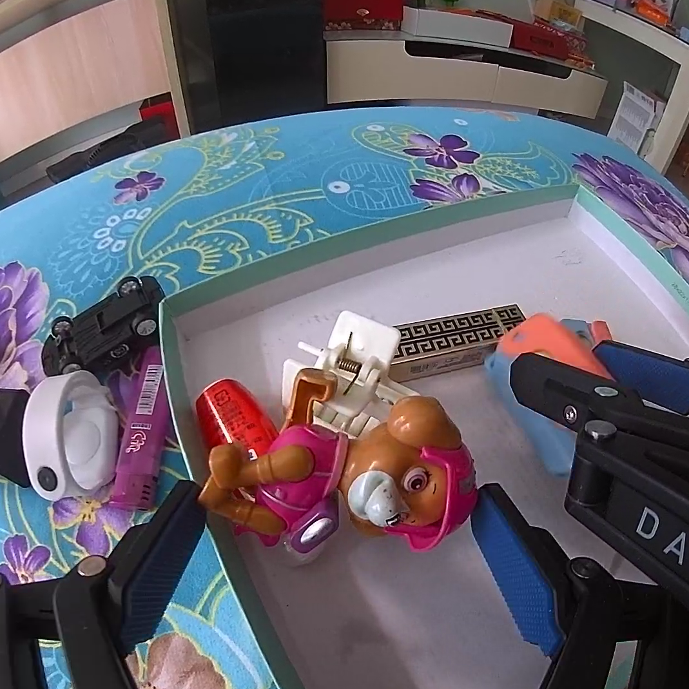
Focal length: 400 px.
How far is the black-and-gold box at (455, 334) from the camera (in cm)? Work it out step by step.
True size ~ 2.5 cm
Opposite edges: (452, 315), (461, 368)
Size in the image = sqrt((461 - 452)**2 + (368 - 315)**2) = 54 px
Depth = focal length * true size / size in the image = 400 * 2.5 / 54 = 18.5 cm
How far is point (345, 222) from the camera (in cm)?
23.5
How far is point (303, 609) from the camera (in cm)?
12.6
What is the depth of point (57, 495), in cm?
11.8
